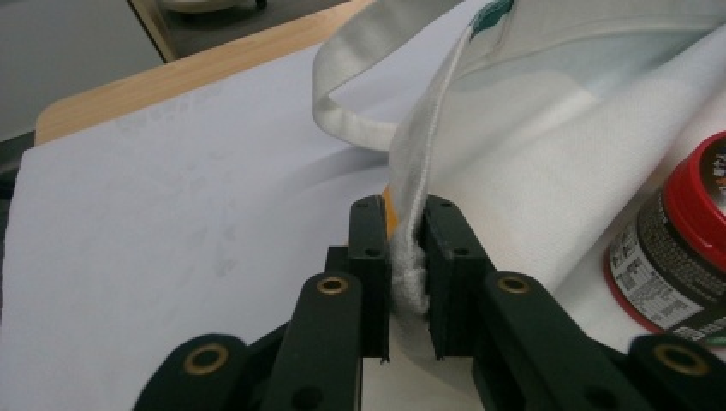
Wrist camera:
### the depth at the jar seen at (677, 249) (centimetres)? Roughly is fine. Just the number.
14

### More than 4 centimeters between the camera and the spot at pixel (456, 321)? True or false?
True

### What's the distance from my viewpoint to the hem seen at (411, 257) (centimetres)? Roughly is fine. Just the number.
9

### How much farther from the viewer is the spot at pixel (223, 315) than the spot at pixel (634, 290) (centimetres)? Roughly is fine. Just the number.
3

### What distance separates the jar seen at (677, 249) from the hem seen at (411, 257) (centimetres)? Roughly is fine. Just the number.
11

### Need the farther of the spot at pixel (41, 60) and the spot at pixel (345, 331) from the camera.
spot at pixel (41, 60)

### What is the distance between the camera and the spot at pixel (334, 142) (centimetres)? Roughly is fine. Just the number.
26

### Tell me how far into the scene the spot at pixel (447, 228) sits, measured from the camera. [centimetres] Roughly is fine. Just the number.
9

